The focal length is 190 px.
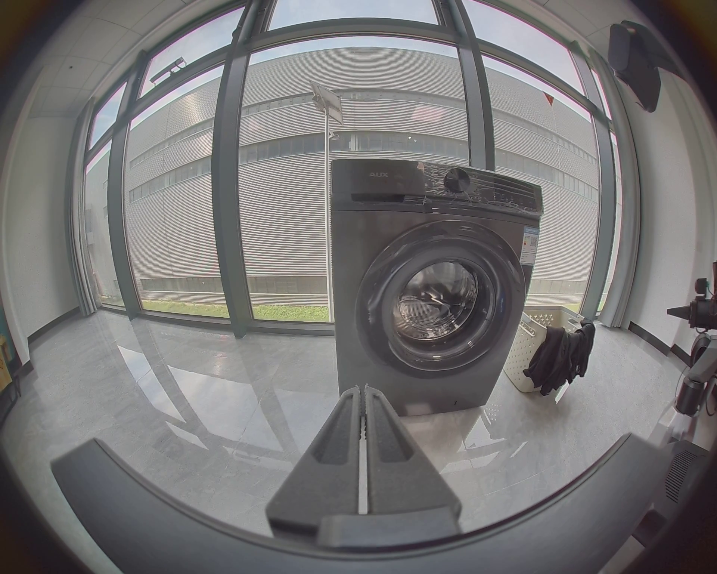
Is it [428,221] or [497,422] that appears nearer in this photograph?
[428,221]

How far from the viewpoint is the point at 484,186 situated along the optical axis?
0.382 m

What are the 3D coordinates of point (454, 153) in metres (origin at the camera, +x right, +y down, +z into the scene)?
(0.552, -0.763, 0.901)

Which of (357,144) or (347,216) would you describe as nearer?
(347,216)

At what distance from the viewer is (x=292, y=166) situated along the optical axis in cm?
95.9

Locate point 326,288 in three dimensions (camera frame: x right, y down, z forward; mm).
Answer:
(-191, 10, 1186)

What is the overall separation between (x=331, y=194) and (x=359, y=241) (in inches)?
4.85

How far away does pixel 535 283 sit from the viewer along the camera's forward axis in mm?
1138

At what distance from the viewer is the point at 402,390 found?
58.4cm

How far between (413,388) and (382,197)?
57.4cm

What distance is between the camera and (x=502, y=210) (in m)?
0.392

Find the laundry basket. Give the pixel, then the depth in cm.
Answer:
(524, 345), 66.9 cm

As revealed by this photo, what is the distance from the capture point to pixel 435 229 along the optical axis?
42.3cm

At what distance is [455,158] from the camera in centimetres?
91.0

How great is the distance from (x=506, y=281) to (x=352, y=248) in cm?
43.3

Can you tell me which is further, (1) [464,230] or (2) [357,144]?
(2) [357,144]

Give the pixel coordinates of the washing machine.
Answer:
[440,299]

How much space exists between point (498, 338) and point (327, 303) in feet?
3.089

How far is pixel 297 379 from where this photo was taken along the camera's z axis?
32.77 inches
